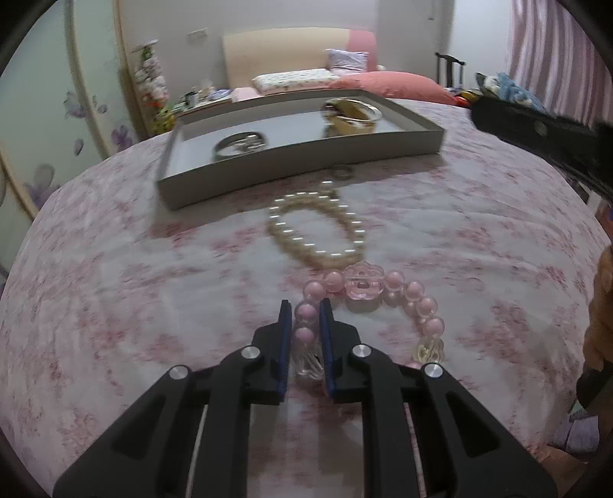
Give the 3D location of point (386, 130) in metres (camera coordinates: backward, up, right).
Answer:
(-0.288, 0.169, 0.113)

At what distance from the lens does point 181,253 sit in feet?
0.512

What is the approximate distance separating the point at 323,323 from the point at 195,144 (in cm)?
30.0

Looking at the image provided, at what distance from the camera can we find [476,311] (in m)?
0.119

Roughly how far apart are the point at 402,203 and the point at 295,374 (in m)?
0.155

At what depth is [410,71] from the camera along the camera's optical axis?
1.969 meters

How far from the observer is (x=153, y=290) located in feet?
0.445

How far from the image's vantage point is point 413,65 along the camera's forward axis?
191.0 centimetres

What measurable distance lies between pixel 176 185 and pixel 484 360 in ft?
0.838

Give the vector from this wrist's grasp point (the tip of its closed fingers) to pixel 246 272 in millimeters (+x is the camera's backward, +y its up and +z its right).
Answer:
(-14, 20, -37)

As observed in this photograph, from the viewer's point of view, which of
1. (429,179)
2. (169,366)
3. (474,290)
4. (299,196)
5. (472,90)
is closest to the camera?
(169,366)

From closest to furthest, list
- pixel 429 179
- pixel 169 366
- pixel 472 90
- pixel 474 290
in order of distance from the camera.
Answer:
pixel 169 366, pixel 474 290, pixel 429 179, pixel 472 90

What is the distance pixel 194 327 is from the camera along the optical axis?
0.395 ft

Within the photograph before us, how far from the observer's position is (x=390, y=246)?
0.155 m

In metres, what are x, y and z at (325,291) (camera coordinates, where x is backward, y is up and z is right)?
(-0.133, -0.023, 0.011)

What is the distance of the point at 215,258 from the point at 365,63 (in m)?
2.474

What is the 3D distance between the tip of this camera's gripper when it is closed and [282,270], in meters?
0.030

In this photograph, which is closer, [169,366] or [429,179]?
[169,366]

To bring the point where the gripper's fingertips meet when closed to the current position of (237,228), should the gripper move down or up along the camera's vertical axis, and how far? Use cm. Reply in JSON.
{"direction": "up", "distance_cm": 5.0}

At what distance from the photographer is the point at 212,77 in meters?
1.544

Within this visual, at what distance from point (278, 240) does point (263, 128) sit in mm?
215

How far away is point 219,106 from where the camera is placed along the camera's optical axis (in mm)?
299

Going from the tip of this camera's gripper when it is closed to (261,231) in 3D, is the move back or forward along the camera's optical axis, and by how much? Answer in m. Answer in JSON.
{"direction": "forward", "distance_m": 0.037}

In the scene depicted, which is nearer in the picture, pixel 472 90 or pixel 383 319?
pixel 383 319

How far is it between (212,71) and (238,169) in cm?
213.1

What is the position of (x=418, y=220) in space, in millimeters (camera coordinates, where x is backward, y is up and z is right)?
(-172, 24, 89)

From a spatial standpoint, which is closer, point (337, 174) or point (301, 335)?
point (301, 335)
